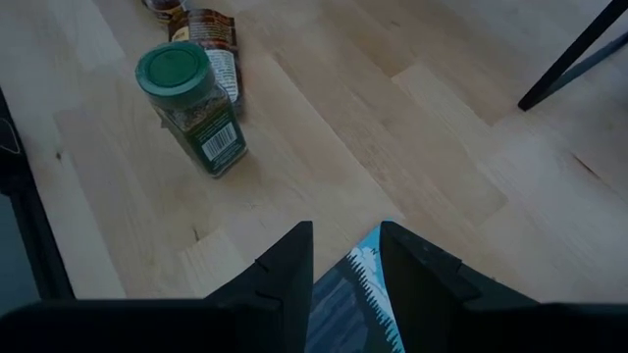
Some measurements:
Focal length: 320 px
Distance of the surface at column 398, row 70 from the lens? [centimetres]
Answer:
Roughly 33.6 cm from the viewpoint.
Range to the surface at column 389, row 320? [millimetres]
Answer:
About 228 mm from the camera.
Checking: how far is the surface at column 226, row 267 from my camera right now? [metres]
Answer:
It's roughly 0.249 m from the lens.
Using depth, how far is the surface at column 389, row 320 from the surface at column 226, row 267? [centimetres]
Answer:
The distance is about 12.9 cm.
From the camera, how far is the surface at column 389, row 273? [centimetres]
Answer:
I'd estimate 9.4 cm.
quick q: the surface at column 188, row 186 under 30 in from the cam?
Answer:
yes
